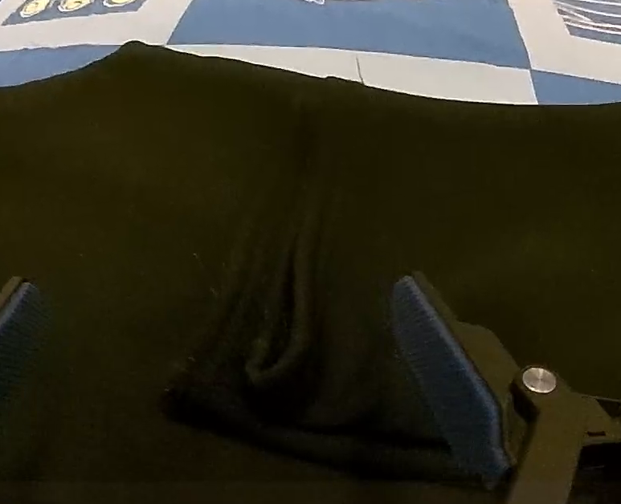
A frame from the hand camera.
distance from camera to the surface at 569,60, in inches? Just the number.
10

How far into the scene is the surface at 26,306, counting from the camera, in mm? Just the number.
97

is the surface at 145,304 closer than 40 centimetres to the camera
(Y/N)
Y

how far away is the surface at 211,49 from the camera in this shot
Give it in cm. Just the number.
28

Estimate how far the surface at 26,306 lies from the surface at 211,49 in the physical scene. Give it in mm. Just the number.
224

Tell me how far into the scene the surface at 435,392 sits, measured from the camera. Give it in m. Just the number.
0.10

